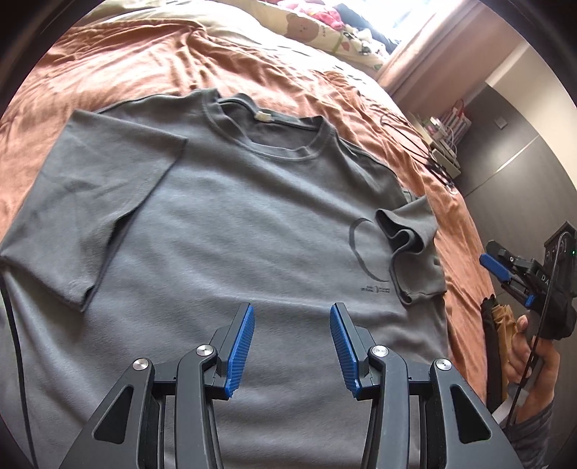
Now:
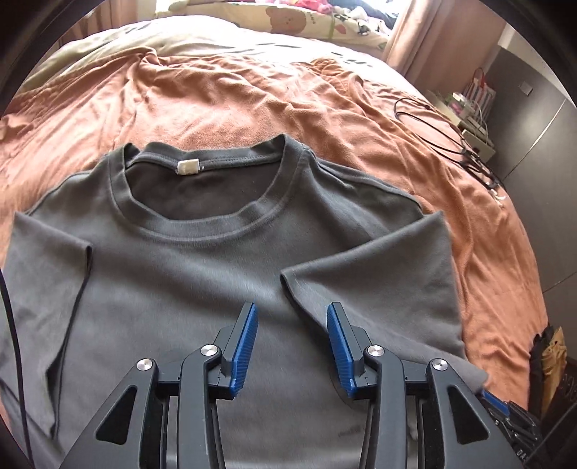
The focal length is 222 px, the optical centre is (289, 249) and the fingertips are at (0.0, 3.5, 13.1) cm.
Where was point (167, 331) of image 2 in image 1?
[250, 201]
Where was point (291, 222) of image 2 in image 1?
[323, 163]
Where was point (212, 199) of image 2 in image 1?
[278, 138]
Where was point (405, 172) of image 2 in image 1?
[385, 157]
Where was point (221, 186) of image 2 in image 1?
[284, 134]
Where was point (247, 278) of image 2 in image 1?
[303, 182]
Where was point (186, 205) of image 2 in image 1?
[262, 137]
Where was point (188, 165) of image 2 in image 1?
[263, 116]
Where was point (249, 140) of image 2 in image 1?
[296, 114]
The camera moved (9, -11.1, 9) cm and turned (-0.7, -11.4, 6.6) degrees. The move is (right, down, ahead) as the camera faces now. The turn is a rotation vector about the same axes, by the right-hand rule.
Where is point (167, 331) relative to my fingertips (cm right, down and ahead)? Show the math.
In image 1: (250, 201)
Lens distortion: too large to triangulate
Estimated depth ≈ 13.6 cm
Right of the camera ≈ -8.9 cm
Down from the camera ≈ 5.9 cm
Offset = (right, down, depth) - fingertips = (-8.9, 5.9, 13.6) - (0.0, 3.5, 13.1) = (-8.9, 2.4, 0.5) cm
Between the fingers? no
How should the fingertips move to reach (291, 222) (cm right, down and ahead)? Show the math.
In image 1: (323, 163)
Lens distortion: too large to triangulate
Estimated depth ≈ 18.9 cm
Right of the camera = (x - centre x) × depth / focal length = (291 - 289) × 18.9 / 222 = 0.2 cm
Down from the camera = (y - centre y) × depth / focal length = (222 - 249) × 18.9 / 222 = -2.3 cm
Offset = (right, down, depth) - fingertips = (0.2, -2.3, 18.9) - (0.0, 3.5, 13.1) = (0.2, -5.8, 5.8) cm
Between the fingers? no
